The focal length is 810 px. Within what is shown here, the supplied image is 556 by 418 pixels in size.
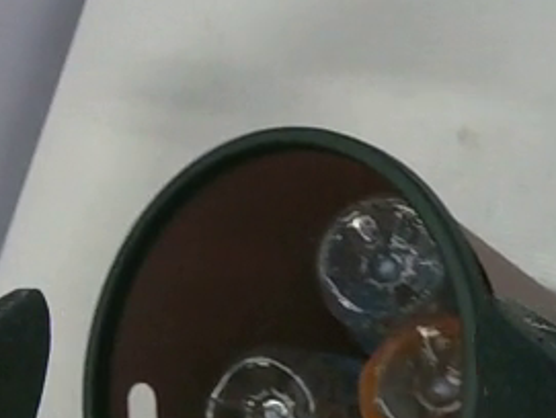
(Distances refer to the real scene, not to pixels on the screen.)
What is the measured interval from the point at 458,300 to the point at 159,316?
0.170m

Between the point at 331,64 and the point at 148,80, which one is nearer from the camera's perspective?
the point at 331,64

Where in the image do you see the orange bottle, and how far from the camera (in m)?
(425, 396), 0.318 m

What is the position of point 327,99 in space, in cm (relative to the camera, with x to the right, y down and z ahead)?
(3.9, -8.7, 64.4)

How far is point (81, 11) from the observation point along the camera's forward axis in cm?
91.0

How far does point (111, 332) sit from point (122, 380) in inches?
0.91

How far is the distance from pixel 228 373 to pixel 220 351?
0.054 m

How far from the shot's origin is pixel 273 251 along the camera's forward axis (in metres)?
0.400

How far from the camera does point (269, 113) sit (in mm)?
675

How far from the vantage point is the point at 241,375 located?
1.197 feet

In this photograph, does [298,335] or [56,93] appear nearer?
[298,335]

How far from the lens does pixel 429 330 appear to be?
0.331m

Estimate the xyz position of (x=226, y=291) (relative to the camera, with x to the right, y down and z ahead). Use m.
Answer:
(-0.026, 0.042, 0.409)

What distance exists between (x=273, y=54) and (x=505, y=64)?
0.209 m

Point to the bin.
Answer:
[161, 335]

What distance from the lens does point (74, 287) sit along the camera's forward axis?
0.762 meters

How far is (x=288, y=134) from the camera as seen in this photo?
1.093 feet

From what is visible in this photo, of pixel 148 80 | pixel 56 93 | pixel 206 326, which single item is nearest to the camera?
pixel 206 326

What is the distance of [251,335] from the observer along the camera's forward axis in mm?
429
